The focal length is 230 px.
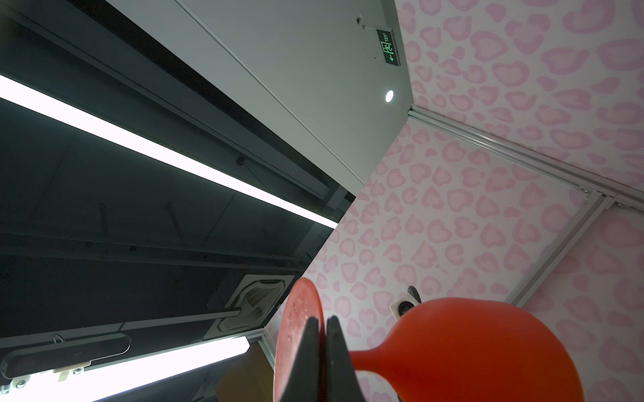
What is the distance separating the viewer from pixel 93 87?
1.521m

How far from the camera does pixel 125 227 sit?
2145 mm

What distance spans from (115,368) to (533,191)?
1133 millimetres

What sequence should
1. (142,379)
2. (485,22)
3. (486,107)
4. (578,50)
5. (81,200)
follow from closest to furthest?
(578,50) → (485,22) → (142,379) → (486,107) → (81,200)

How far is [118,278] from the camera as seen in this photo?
2.086 metres

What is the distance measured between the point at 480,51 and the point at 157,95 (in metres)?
1.915

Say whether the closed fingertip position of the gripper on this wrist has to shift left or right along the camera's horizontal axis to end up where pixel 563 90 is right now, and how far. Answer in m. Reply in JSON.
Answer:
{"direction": "right", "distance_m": 0.480}

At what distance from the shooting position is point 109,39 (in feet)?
4.357

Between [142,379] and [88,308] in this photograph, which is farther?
[88,308]

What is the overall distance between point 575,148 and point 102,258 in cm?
266.0

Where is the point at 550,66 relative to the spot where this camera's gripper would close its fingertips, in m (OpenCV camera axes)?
(0.437, -0.293, 0.331)

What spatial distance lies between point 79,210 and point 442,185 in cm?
265.4

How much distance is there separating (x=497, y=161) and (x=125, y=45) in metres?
2.029

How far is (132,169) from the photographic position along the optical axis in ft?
6.404

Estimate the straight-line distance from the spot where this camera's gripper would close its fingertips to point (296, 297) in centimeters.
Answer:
3.5

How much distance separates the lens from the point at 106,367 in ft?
1.637

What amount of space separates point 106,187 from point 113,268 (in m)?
0.685

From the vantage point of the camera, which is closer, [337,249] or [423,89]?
[423,89]

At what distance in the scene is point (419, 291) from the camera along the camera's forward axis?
0.714 m

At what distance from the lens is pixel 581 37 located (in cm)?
36.1

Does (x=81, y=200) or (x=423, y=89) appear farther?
(x=81, y=200)

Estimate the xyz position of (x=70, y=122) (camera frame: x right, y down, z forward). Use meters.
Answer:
(-1.160, -0.352, 1.048)

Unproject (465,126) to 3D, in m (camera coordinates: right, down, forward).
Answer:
(0.473, -0.232, 0.731)

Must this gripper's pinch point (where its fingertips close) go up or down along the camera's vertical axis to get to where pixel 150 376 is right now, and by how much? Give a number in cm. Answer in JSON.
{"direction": "down", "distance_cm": 34.8}

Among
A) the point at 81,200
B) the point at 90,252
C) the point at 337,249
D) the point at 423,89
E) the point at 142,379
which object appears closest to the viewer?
the point at 142,379

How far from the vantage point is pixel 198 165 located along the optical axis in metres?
1.541

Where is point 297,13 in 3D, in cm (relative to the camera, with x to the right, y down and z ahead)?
(-14.7, -116.4, 148.2)
